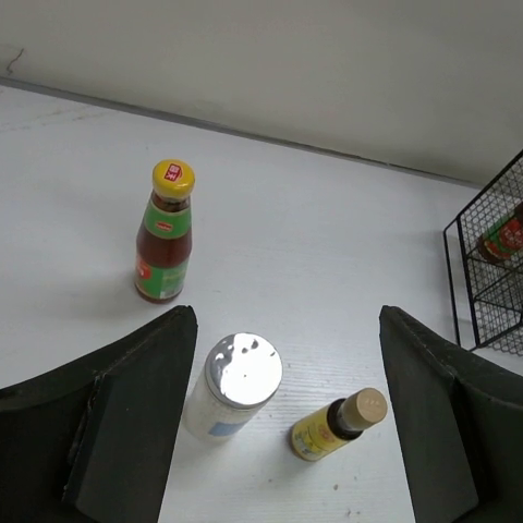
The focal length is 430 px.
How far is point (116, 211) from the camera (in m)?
0.51
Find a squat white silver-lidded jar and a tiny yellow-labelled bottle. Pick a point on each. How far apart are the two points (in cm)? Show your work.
Squat white silver-lidded jar: pixel (239, 380), depth: about 30.7 cm
Tiny yellow-labelled bottle: pixel (342, 420), depth: about 34.8 cm
Offset across the image: about 8.9 cm
Depth offset = 34.8 - 30.7 = 4.1 cm
Total distance = sqrt(offset across the image^2 + depth offset^2) = sqrt(8.9^2 + 4.1^2) = 9.8 cm
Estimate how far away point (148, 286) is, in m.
0.44
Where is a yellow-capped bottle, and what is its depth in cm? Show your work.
Pixel: (163, 240)
Edges: (140, 229), (191, 232)
Size in pixels = sqrt((191 - 140)^2 + (232 - 229)^2) = 51 px
Actual size: about 4.4 cm
Distance = focal length * actual size / size in pixels = 430 * 4.4 / 51 = 37.1 cm
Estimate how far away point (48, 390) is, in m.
0.07
